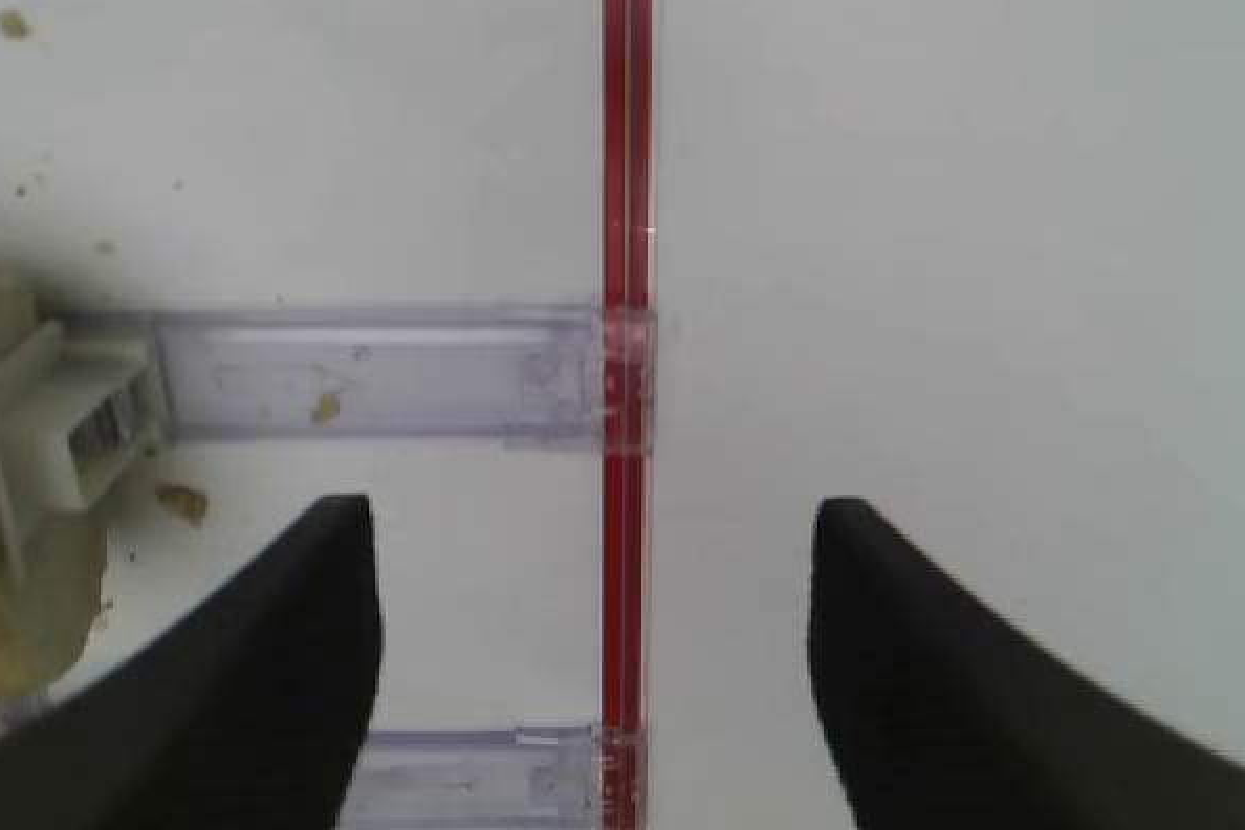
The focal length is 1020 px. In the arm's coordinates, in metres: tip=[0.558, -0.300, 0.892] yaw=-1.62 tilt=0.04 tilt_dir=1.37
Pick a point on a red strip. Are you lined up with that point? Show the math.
Red strip: at (629, 139)
Spot straight below the gripper: (615, 244)
Offset right in the picture ≈ 0.003 m
Offset up in the picture ≈ 0.025 m
Picture right, in the arm's axes = (cos(yaw), sin(yaw)) = (cos(-1.62), sin(-1.62)) = (-0.049, -0.999)
Picture up, in the arm's axes = (-sin(yaw), cos(yaw)) = (0.999, -0.049)
Move = offset right × picture right + offset up × picture up = 0.003 × (-0.049, -0.999) + 0.025 × (0.999, -0.049) = (0.025, -0.004) m
New position = tip + move = (0.558, -0.300) + (0.025, -0.004) = (0.583, -0.304) m
Length of the move = √(0.025² + (-0.004)²) = 0.025 m
Lined up (within 0.02 m)? 0.025 ≥ 0.02, so no
